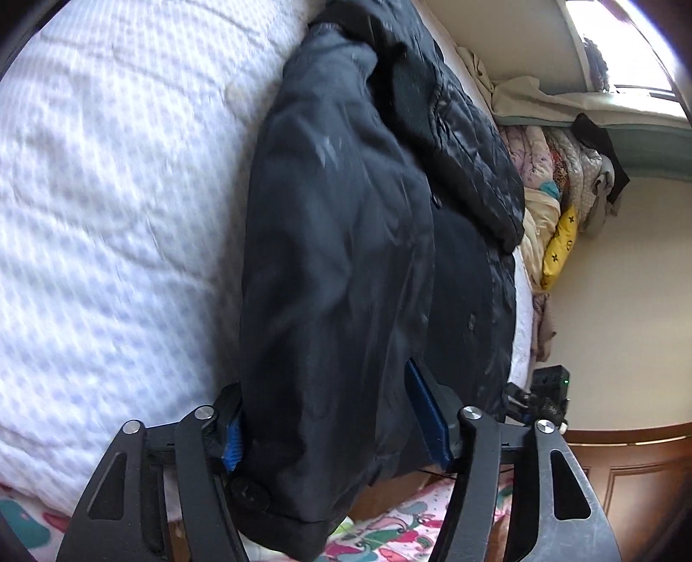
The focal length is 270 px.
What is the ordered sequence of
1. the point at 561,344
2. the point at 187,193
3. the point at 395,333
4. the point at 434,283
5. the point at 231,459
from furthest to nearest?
the point at 561,344
the point at 434,283
the point at 395,333
the point at 187,193
the point at 231,459

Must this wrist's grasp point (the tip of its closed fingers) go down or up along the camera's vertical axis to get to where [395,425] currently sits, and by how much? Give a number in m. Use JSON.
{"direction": "down", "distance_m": 0.044}

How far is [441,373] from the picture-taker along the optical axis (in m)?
0.19

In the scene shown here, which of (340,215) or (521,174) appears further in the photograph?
(521,174)

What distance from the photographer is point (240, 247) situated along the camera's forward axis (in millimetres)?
99

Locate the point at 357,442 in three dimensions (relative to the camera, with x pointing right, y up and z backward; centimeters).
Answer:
(0.9, -6.8, -11.0)

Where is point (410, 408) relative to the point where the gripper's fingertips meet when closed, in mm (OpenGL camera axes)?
(47, -39, -28)

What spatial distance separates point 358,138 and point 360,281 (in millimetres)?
65

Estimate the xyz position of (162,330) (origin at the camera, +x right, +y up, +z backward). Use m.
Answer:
(-0.059, -0.012, -0.076)

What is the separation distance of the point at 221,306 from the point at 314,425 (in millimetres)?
54

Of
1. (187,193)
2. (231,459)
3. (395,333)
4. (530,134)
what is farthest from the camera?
(530,134)

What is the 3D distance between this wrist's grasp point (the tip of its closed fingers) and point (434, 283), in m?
0.09

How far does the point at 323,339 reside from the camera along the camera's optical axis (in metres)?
0.08

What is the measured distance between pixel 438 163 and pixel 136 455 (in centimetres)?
25.0

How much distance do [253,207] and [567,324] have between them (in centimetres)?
134.8

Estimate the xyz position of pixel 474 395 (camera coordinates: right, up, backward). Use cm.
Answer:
(14.6, -10.8, -24.6)

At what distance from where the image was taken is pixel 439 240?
18.1 centimetres

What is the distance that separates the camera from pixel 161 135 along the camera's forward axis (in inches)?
2.87

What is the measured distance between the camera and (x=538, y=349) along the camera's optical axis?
79.0 cm

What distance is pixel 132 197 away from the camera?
0.222 feet

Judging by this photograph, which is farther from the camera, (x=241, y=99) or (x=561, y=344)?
(x=561, y=344)

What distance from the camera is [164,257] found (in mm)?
78

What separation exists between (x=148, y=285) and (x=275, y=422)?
2.41 inches

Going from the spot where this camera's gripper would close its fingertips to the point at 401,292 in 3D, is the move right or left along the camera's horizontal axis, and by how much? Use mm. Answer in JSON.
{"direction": "right", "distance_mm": 33}

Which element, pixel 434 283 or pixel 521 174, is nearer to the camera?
pixel 434 283

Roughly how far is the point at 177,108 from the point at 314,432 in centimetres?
13.5

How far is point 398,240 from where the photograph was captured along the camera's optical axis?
0.13 m
